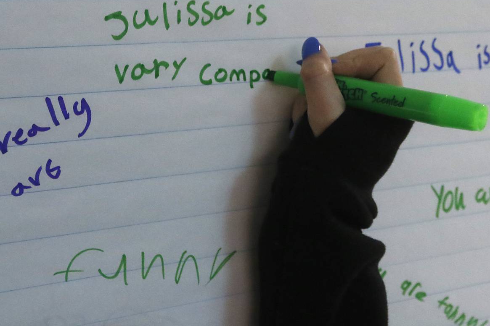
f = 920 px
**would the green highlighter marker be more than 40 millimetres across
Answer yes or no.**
No

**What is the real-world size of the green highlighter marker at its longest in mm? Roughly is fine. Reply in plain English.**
That's around 122 millimetres.

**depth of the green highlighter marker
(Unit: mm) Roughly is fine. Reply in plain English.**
About 507 millimetres from the camera.

